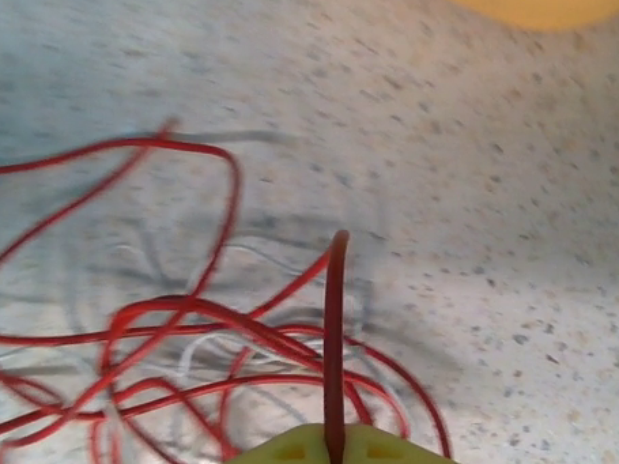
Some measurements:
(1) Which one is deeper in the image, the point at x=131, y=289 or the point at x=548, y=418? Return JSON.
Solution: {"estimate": "point at x=131, y=289"}
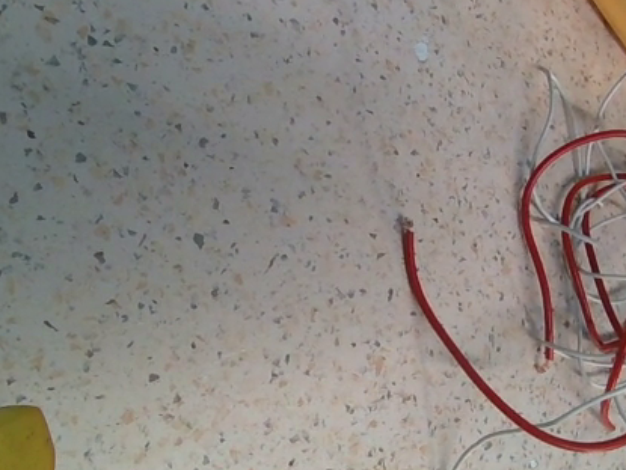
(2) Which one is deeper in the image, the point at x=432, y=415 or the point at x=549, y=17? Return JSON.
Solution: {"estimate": "point at x=549, y=17"}
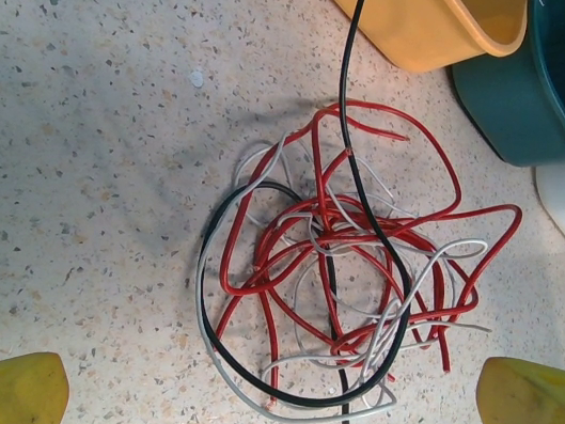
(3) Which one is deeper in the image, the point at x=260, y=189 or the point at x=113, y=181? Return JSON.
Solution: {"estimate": "point at x=260, y=189"}
